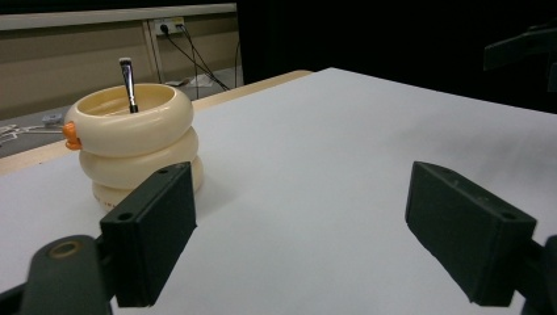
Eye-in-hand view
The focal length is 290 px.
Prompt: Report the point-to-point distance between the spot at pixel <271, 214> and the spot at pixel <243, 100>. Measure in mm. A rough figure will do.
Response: Close to 297 millimetres.

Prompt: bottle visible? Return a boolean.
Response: False

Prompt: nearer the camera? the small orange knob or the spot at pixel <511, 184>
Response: The small orange knob is closest.

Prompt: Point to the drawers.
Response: I can't tell, because I don't see any drawers.

